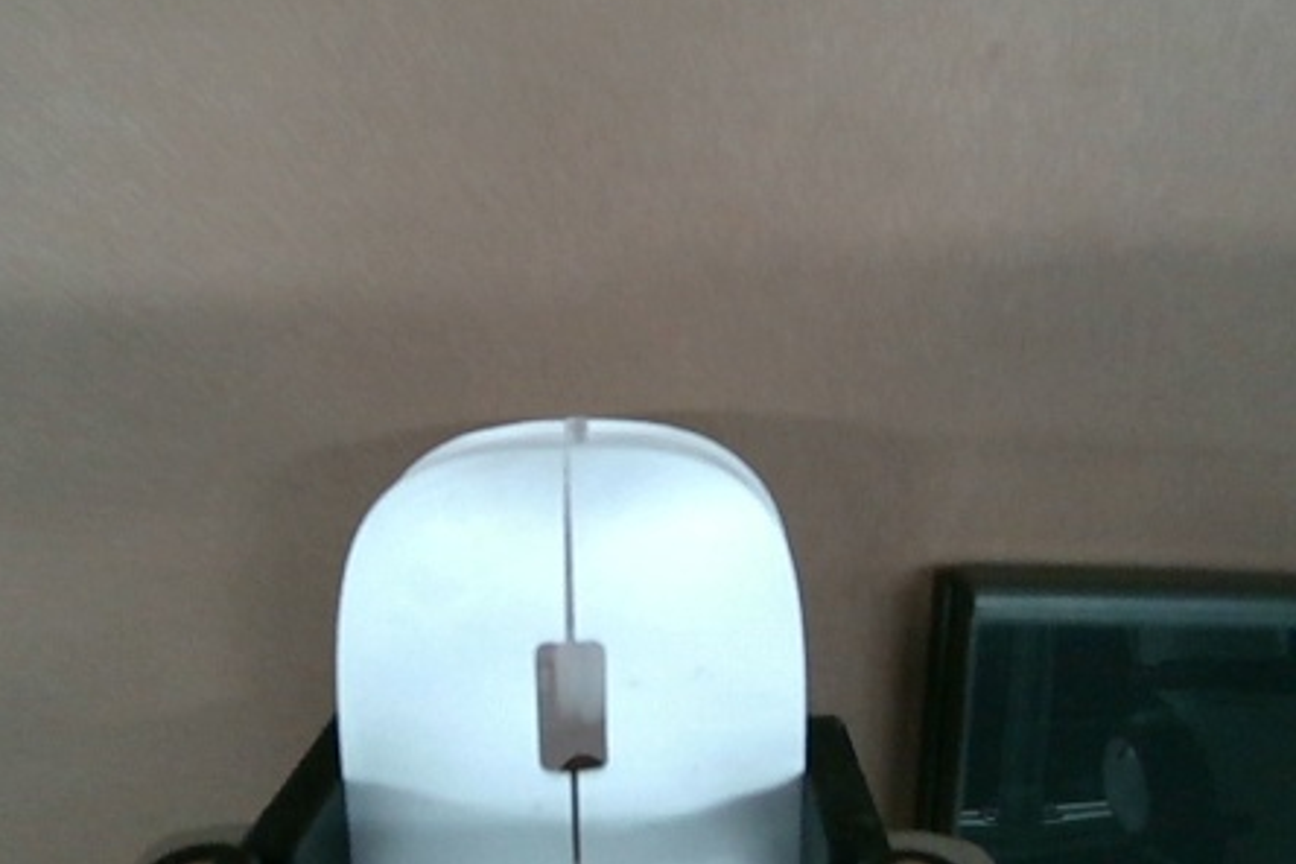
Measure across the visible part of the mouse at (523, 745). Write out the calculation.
Real size ≈ 5.8 cm
Edges: (340, 745), (804, 745)
Size in pixels = 804 − 340 = 464 px
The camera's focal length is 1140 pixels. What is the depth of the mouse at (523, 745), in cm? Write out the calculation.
Distance = focal length × real size / size in pixels = 1140 × 5.8 / 464 = 14.2 cm
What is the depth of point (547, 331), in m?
0.16
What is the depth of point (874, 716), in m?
0.17
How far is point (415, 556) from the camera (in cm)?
14.0
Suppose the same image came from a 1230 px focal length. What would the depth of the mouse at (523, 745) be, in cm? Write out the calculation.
Distance = focal length × real size / size in pixels = 1230 × 5.8 / 464 = 15.4 cm
